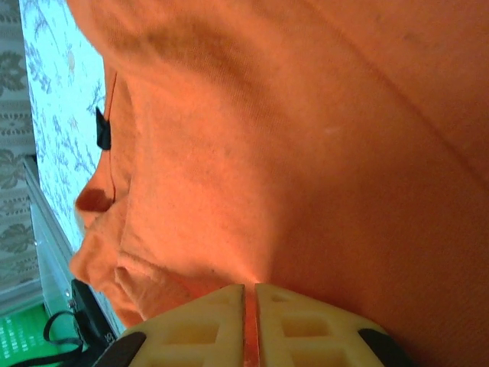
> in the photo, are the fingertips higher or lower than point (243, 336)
The fingertips are higher in the photo.
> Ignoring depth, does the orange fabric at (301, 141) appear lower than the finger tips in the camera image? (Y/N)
N.
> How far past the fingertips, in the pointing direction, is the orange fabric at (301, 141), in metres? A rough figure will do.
Close to 0.01 m.
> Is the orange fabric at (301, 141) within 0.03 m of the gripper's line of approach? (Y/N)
N
